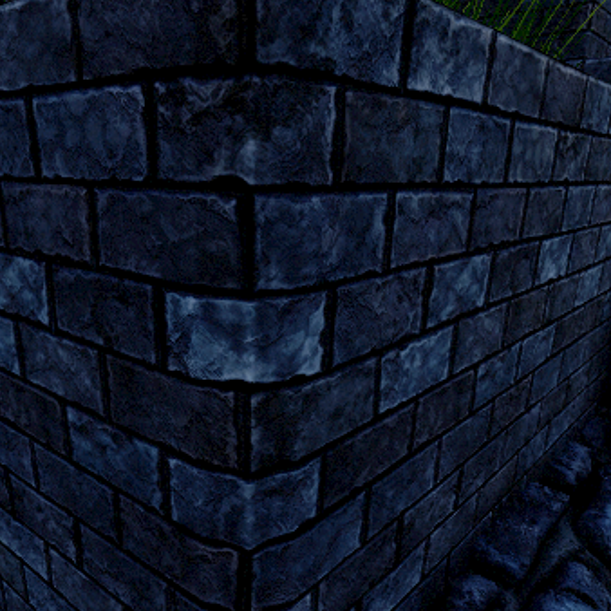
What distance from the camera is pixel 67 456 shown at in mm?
1551

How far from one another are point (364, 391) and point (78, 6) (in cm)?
100

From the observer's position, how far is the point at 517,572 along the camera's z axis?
7.38ft

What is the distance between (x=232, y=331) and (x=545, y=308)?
174 centimetres

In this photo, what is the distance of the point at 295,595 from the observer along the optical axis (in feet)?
4.27

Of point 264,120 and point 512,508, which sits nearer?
point 264,120

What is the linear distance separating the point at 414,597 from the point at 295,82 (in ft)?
5.55

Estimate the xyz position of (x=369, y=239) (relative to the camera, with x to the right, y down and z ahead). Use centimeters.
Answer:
(14, -13, 129)

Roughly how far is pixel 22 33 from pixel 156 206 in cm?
56

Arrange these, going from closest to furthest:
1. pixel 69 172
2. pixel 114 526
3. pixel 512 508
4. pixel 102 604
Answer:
pixel 69 172 → pixel 114 526 → pixel 102 604 → pixel 512 508

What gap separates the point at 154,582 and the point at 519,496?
6.46ft

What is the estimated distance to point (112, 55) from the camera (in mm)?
1144

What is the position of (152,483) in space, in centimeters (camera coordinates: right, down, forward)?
(-36, 42, 131)

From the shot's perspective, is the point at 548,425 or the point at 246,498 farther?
the point at 548,425

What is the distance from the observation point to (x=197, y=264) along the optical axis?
110 centimetres

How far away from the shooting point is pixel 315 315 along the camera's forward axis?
3.87 feet

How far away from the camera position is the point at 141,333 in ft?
4.05

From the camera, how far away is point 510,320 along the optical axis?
2140 millimetres

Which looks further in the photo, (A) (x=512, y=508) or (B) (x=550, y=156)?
(A) (x=512, y=508)

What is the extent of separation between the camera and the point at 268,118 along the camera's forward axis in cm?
103

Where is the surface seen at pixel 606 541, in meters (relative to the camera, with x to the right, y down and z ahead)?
(1.43, 1.13, 2.73)

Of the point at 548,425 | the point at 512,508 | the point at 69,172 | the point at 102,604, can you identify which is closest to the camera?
the point at 69,172

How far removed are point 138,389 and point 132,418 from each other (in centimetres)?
9
